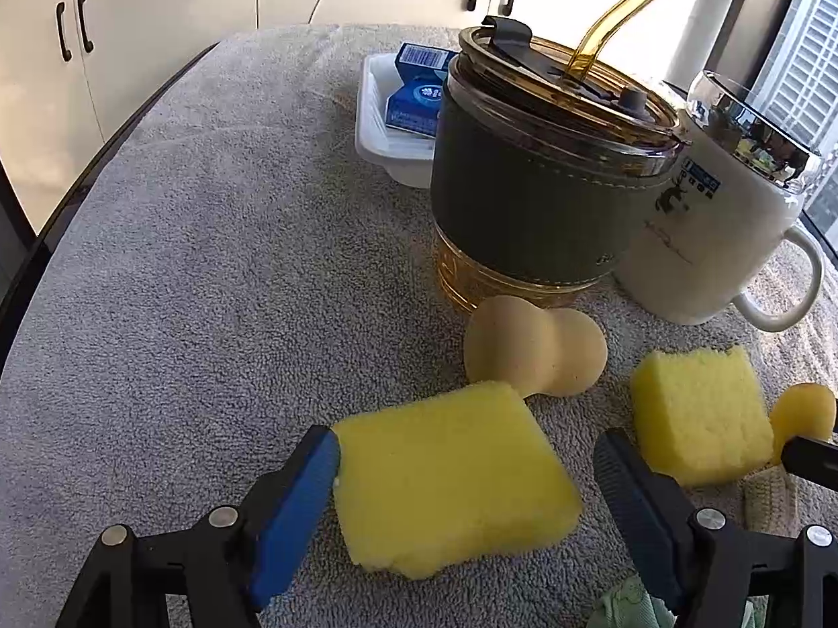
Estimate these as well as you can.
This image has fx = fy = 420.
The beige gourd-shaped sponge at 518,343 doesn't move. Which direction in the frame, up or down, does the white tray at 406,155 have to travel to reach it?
Down
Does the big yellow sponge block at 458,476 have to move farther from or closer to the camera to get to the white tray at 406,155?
Farther
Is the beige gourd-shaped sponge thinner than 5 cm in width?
Yep
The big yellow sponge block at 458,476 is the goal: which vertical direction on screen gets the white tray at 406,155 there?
Down
